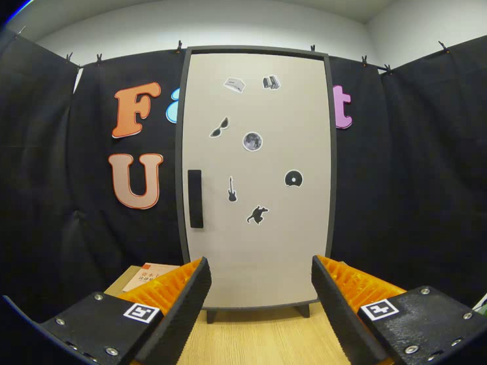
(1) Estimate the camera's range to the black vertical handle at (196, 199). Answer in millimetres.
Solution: 439 millimetres.
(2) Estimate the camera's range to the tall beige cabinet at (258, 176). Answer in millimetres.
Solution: 460 millimetres.
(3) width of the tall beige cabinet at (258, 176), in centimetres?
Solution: 36.2 centimetres.
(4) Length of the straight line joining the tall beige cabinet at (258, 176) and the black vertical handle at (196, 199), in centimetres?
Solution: 14.5 centimetres.
